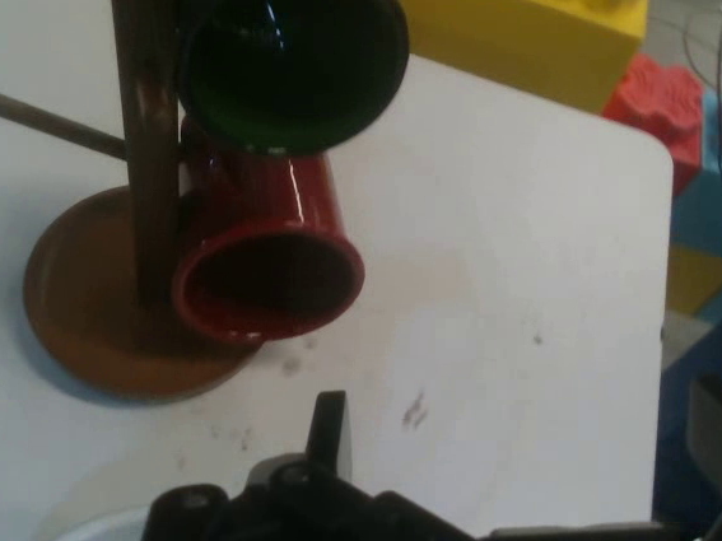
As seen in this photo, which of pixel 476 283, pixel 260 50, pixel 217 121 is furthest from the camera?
pixel 476 283

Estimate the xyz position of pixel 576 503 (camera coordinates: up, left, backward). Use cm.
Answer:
(-13.8, -12.7, -45.3)

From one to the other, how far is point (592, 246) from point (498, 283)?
8.6 centimetres

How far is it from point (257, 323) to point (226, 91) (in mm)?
149

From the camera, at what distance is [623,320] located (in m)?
0.53

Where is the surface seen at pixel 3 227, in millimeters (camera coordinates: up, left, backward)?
(26, 218, -479)

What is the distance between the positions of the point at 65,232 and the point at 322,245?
17.5 centimetres

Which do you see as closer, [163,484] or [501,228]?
[163,484]

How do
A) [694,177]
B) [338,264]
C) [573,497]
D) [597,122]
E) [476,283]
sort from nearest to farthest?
[338,264] < [573,497] < [476,283] < [597,122] < [694,177]

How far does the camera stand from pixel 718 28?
1.89 m

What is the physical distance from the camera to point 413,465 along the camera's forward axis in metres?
0.45

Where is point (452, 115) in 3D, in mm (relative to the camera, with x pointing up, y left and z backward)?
(124, -73, -612)

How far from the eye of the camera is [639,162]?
62.1cm

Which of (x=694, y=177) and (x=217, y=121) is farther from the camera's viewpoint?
(x=694, y=177)

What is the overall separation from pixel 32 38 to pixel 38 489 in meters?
0.33

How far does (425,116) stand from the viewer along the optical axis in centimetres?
60.5

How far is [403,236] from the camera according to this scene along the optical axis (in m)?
0.54

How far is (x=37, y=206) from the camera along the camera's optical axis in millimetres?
492

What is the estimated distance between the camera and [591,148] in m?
0.62

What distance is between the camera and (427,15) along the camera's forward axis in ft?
3.14

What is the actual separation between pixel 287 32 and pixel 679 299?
1.07 metres

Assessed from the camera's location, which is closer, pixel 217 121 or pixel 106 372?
pixel 217 121

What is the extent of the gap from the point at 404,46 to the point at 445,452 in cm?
25.2
